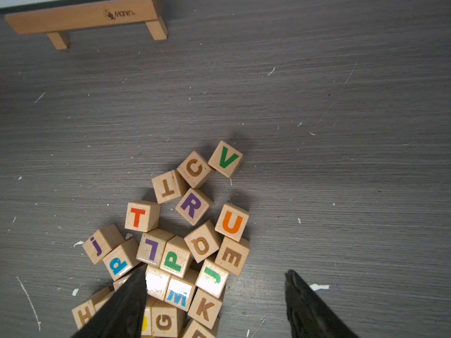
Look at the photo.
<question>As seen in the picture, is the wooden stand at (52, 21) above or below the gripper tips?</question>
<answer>Above.</answer>
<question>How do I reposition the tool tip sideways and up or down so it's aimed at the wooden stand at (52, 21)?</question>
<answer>Left 0.210 m / up 0.136 m.</answer>
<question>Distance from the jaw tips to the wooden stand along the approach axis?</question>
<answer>Roughly 0.215 m.</answer>
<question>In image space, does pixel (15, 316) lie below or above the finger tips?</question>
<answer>Below.</answer>
